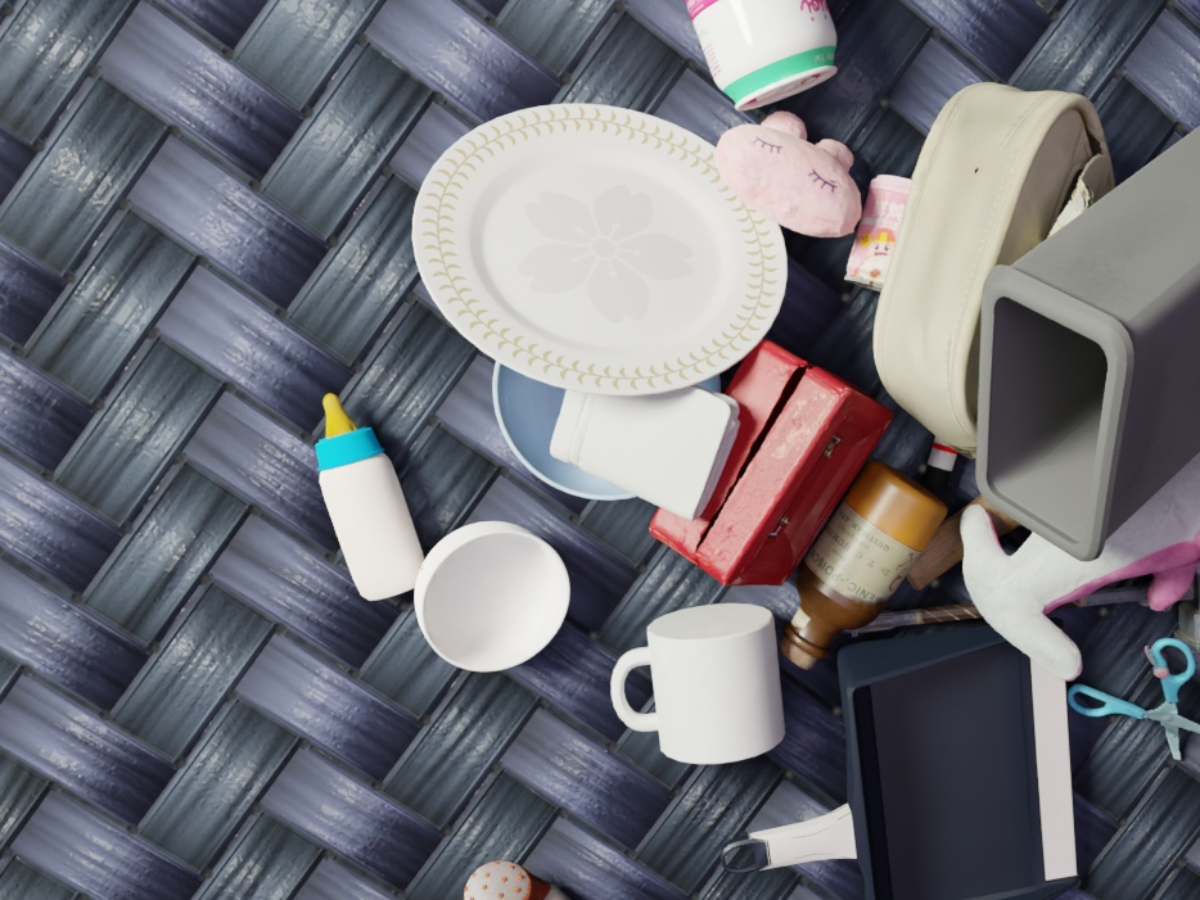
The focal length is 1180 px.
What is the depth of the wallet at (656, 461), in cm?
76.0
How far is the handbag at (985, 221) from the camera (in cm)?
78.9
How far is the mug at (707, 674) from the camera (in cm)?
84.9
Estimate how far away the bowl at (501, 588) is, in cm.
83.4
